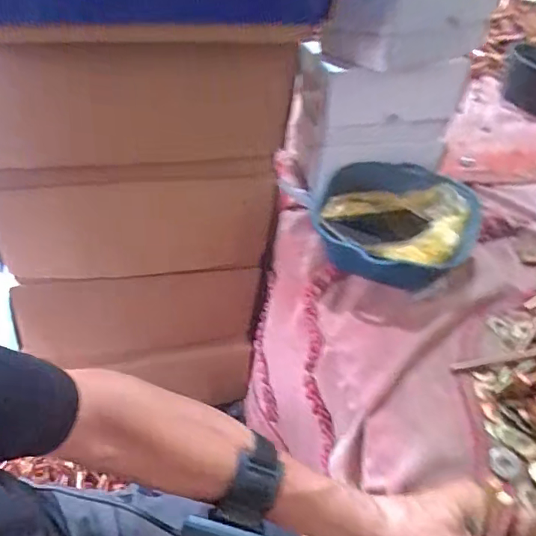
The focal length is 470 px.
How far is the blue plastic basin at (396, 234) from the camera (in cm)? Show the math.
Opposite edges: (311, 219), (481, 219)
True size: about 22.1 cm
Size in the image = 481 - 311 = 170 px
Depth = focal length * true size / size in the image = 470 * 22.1 / 170 = 61.1 cm
